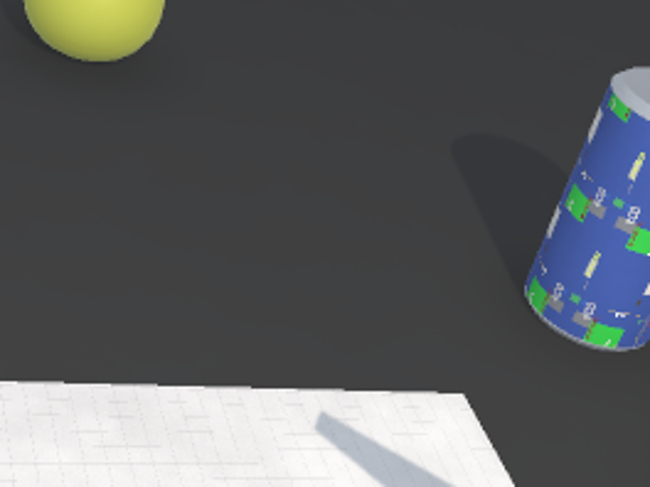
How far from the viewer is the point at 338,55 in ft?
2.747

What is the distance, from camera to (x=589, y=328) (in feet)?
2.004

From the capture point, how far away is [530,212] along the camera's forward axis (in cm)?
72.4

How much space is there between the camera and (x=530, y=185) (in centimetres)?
75.3

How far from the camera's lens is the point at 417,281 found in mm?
628

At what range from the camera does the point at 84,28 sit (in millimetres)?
691

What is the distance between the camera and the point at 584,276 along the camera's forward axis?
60.2 centimetres
